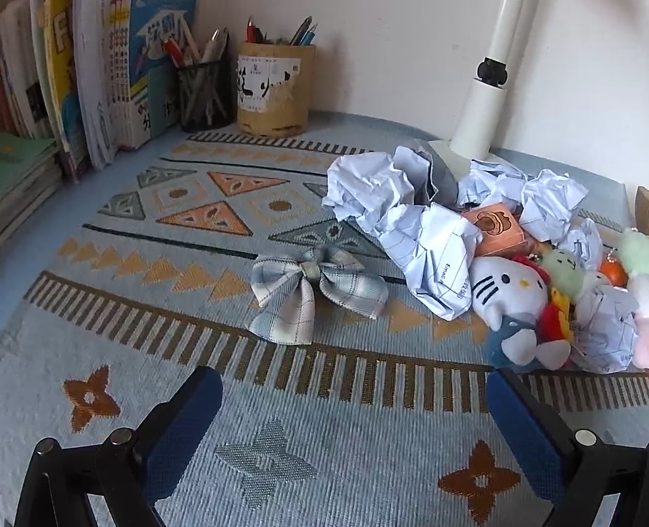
Which is the more distant of the spot at pixel <428, 265> and the spot at pixel <433, 383>?
=> the spot at pixel <428, 265>
As seen in the photo, which lies farther from the camera: the spot at pixel <515, 502> or the spot at pixel <621, 224>?
=> the spot at pixel <621, 224>
Camera distance of the spot at pixel <446, 13>? Report lengths in inches.
=> about 11.5 inches
How far would I have to move to get from the spot at pixel <621, 224> to the spot at pixel <231, 201> in a straight line? Report lengths in inches.
=> about 21.4 inches
Say whether the spot at pixel <355, 125> is located less than 7 inches from the camera that shot this. Return a boolean.
=> false
Under 20 inches from the camera, the spot at pixel <231, 201>? Return a boolean.
=> true
